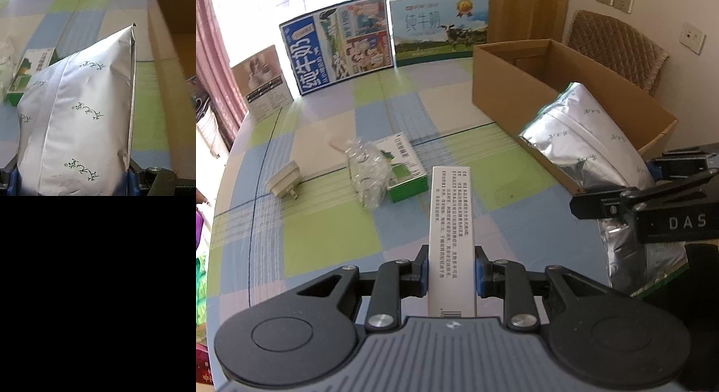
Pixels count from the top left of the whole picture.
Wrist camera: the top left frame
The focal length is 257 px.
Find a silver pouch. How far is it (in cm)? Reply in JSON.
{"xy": [80, 120], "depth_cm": 11.4}
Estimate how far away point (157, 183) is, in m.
0.083
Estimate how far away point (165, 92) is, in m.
0.304
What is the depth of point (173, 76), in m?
0.236
